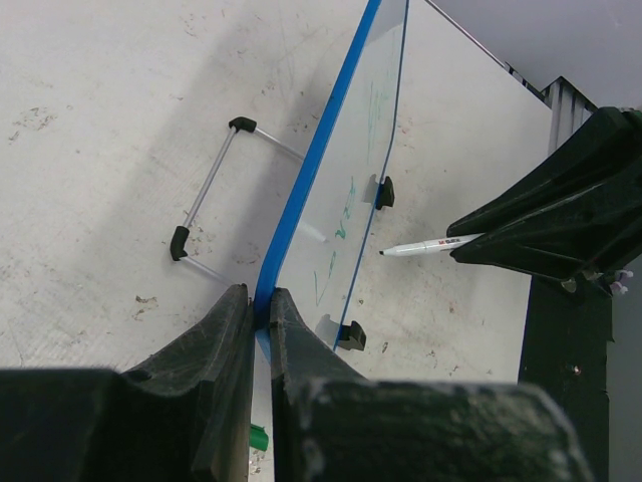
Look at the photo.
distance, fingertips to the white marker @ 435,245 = 8 inches
